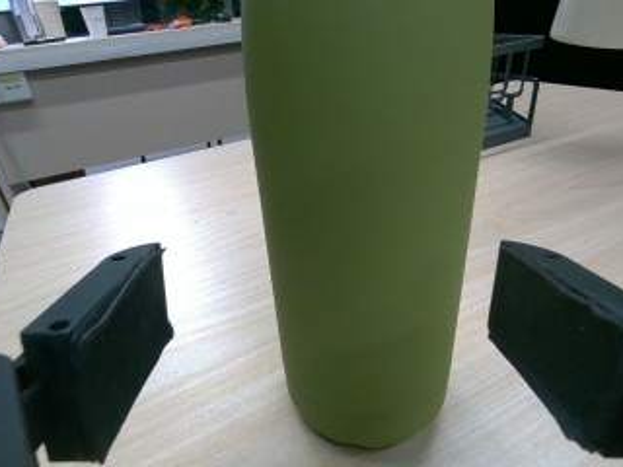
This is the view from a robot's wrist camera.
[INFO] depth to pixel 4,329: 10.0 inches
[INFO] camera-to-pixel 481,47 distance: 4.3 inches
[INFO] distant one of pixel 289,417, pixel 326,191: pixel 289,417
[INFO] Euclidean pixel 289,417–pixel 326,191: 4.6 inches
